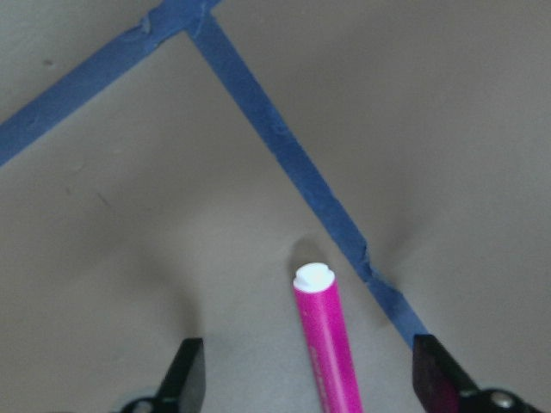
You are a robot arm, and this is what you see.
What distance is pixel <126, 145> from the camera at (m)? Answer in JSON. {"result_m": 0.132}
Looking at this photo, what's the depth of pixel <258, 391> (m)? Answer in JSON. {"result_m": 0.159}
Is the gap between the camera and pixel <518, 27> smaller than 0.09 metres? Answer in JSON. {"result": false}
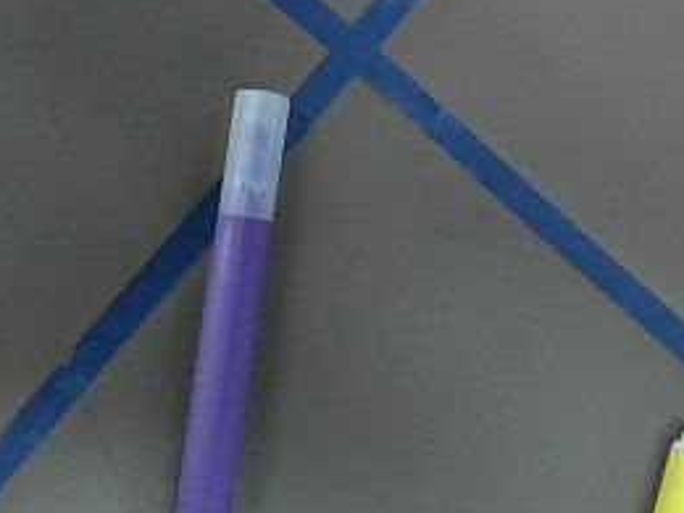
What distance is pixel <632, 235> from the camera at (m)? Answer in JSON. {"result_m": 0.364}
Looking at this photo, what's the depth of pixel <419, 440> (m)? Answer in JSON. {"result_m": 0.351}
Is the gap between the camera and pixel <469, 106> smaller than 0.7 metres? Answer in JSON. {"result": true}
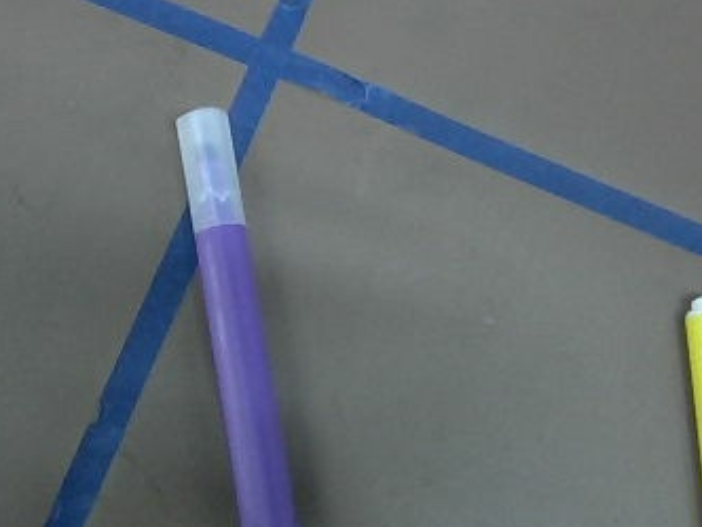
What distance is pixel <576, 479> from the camera at (m)? Answer in JSON. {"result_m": 0.270}
Looking at this photo, what's the depth of pixel <652, 125> (m)? Answer in JSON. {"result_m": 0.288}
Is the gap between the camera and pixel <578, 411> smaller than 0.1 metres? Answer in JSON. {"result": false}
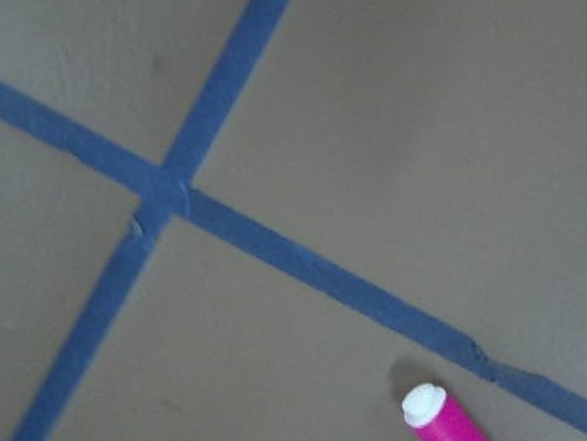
What distance is pixel <533, 124> from the camera at (m)? Answer in JSON. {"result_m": 0.205}
Looking at this photo, what's the depth of pixel <156, 269> (m)? Answer in JSON. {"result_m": 0.225}
Is the gap between the camera and pixel <501, 35> smaller than 0.1 metres? Answer in JSON. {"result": false}
